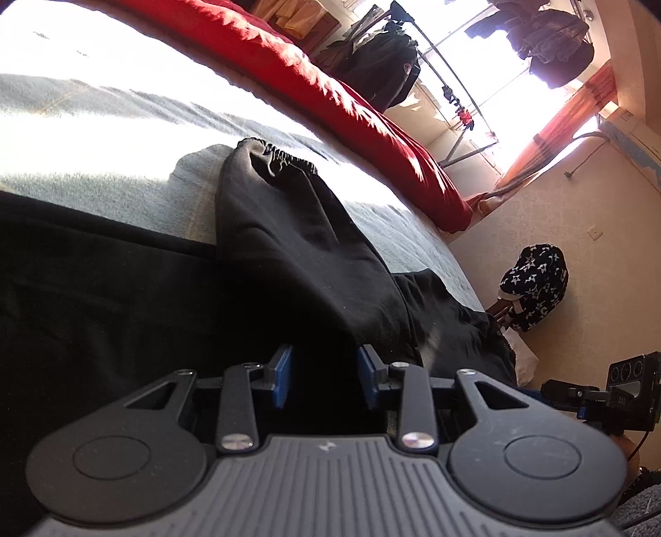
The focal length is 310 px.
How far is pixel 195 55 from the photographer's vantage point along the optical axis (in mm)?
421

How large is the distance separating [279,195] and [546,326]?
5.818 feet

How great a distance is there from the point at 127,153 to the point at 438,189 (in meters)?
0.993

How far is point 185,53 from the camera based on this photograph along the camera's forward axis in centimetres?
39.6

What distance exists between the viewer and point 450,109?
236.6 centimetres

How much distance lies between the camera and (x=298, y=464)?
54mm

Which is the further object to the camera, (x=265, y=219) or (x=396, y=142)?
(x=396, y=142)

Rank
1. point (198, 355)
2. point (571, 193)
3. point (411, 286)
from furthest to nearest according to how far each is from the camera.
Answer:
point (571, 193)
point (411, 286)
point (198, 355)

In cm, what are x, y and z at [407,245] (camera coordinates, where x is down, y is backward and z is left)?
(-6.2, -55.6, -14.8)

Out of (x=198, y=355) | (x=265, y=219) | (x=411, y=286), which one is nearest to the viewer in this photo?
(x=198, y=355)

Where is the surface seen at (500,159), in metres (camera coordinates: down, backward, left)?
(-0.970, -2.070, -1.394)

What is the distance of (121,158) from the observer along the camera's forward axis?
172mm

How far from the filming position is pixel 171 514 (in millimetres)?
37

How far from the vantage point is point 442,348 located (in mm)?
372

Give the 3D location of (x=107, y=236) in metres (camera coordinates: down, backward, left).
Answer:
(-0.023, -0.129, 0.115)

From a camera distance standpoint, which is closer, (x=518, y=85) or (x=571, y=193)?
(x=571, y=193)

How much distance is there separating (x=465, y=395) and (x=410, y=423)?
23 mm

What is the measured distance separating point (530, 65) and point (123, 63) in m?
2.315

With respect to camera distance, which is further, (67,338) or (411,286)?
(411,286)

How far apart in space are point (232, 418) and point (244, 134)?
14.61 inches

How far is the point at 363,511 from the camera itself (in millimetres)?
41

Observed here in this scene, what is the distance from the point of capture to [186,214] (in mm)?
195

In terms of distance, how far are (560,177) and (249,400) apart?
236.1 centimetres
